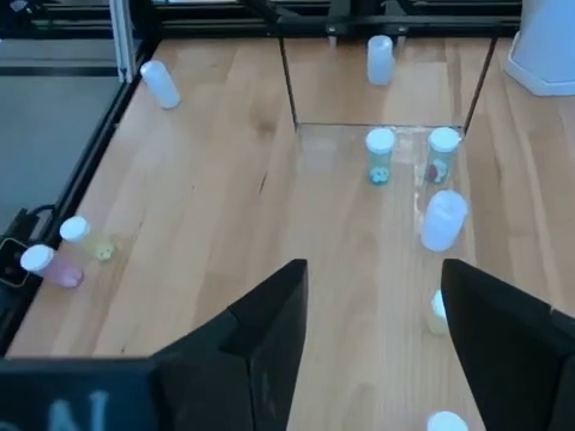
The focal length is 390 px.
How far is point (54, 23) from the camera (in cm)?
67.2
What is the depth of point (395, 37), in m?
0.615
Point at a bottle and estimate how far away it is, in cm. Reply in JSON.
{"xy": [43, 262], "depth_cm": 37.9}
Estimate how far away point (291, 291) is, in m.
0.084
